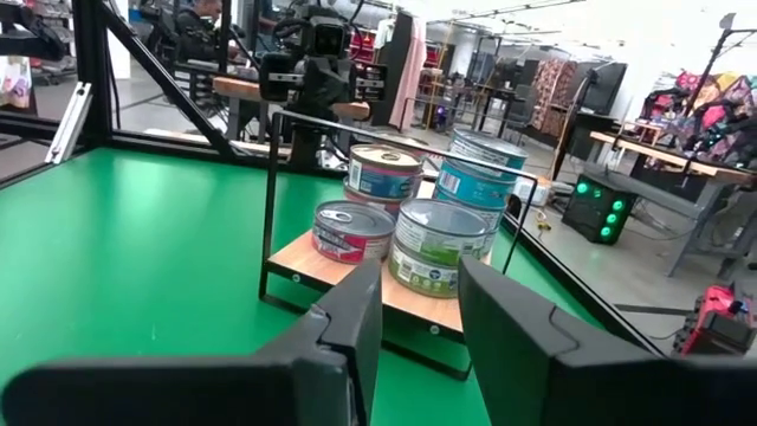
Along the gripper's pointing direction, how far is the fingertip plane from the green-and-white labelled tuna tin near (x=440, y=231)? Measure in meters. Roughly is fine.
About 0.21 meters.

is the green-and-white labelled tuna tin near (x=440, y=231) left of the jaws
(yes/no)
No

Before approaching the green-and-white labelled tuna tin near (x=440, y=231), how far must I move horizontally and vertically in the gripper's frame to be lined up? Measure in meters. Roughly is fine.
0.04 meters right, 0.07 meters down.

